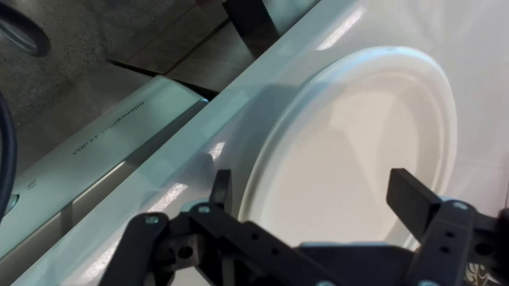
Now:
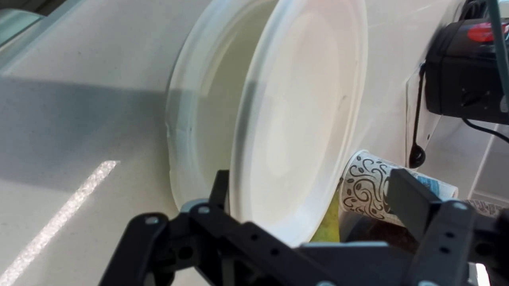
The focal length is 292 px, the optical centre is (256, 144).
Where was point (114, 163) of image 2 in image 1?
hidden
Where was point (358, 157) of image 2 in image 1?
hidden
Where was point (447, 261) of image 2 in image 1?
on the gripper
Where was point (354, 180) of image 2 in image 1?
hidden
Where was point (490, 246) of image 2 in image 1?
on the gripper
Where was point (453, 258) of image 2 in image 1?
on the gripper
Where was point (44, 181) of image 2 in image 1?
hidden
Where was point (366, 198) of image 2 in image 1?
hidden
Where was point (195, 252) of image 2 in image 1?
on the gripper
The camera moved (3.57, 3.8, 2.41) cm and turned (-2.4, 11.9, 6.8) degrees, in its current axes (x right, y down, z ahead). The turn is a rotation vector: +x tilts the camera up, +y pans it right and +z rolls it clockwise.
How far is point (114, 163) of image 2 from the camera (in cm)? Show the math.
Match in image 1: hidden, so can't triangulate
Depth by eye ≈ 15.9 cm
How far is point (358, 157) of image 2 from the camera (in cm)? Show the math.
Match in image 1: hidden, so can't triangulate
Depth by eye ≈ 36.8 cm
